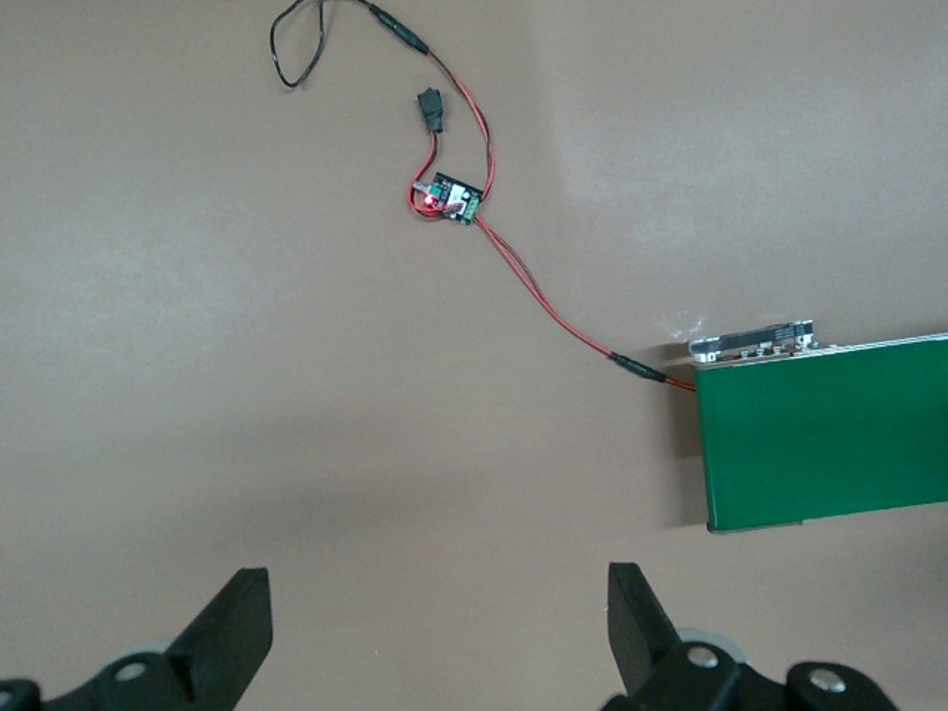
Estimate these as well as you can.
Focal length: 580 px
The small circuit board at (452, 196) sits 54.4 centimetres from the camera.
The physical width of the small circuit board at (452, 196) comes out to 3.3 centimetres.
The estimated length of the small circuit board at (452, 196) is 5.0 centimetres.
